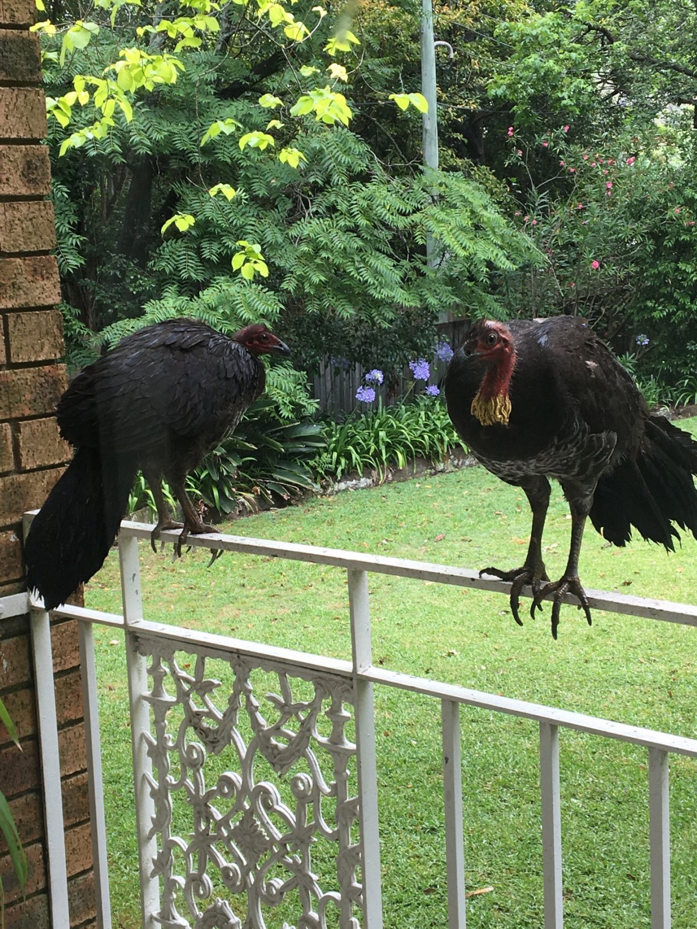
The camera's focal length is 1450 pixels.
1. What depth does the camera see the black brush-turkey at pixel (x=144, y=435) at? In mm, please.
Looking through the camera, the black brush-turkey at pixel (x=144, y=435) is about 2163 mm away.
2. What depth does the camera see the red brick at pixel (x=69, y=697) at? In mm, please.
Looking through the camera, the red brick at pixel (x=69, y=697) is about 2242 mm away.
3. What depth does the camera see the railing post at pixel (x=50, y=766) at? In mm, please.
Looking through the camera, the railing post at pixel (x=50, y=766) is about 2164 mm away.
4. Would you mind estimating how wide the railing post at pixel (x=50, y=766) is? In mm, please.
To grasp the railing post at pixel (x=50, y=766), the gripper must open about 25 mm.
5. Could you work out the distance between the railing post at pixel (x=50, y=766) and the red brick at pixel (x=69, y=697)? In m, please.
The direct distance between the railing post at pixel (x=50, y=766) and the red brick at pixel (x=69, y=697) works out to 0.119 m.
